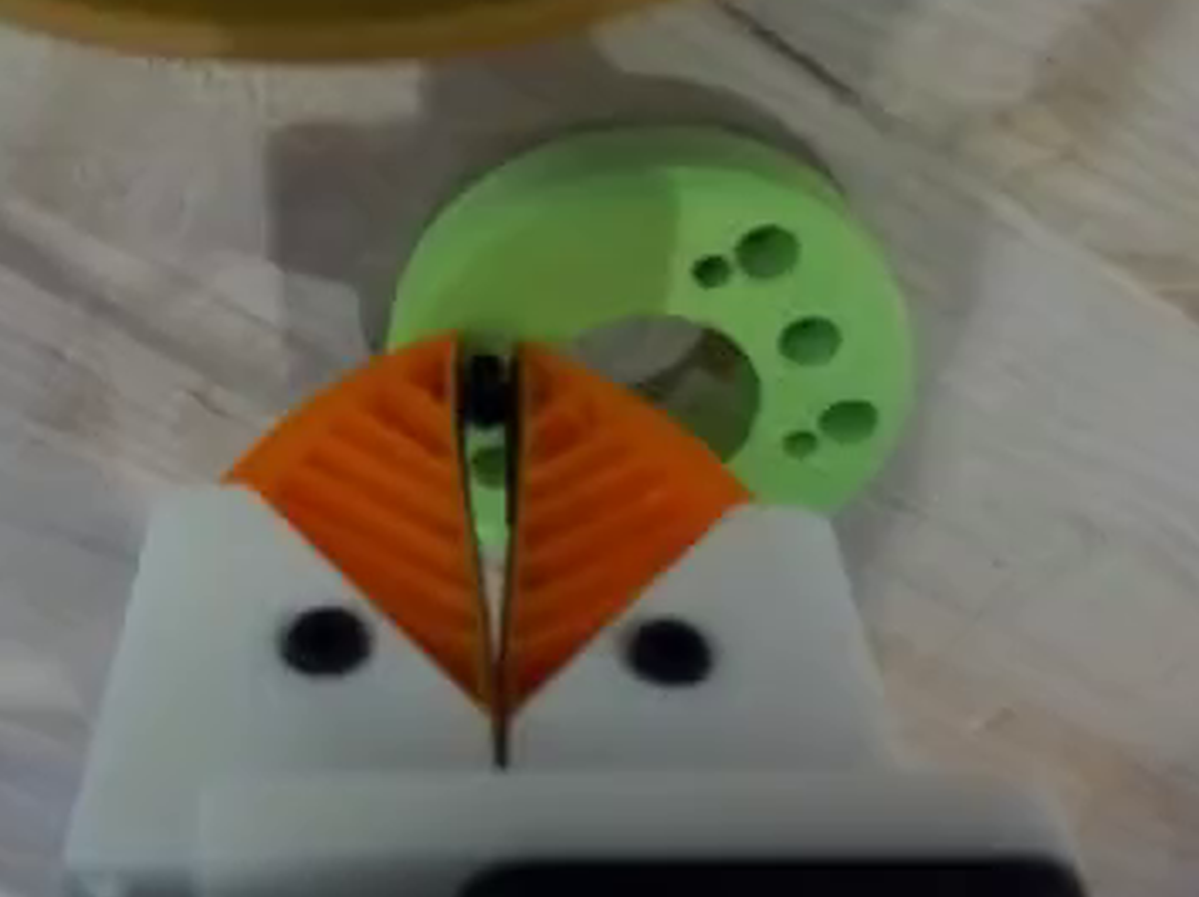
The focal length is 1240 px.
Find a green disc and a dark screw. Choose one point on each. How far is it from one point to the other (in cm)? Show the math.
Green disc: at (658, 221), depth ≈ 18.8 cm
Dark screw: at (326, 644), depth ≈ 14.9 cm
Difference across the image ≈ 7.1 cm
Depth difference = 18.8 - 14.9 = 3.9 cm
Total distance = √(difference across the image² + depth difference²) = √(7.1² + 3.9²) = 8.1 cm
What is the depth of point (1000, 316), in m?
0.222
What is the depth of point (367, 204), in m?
0.210
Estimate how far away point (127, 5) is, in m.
0.087
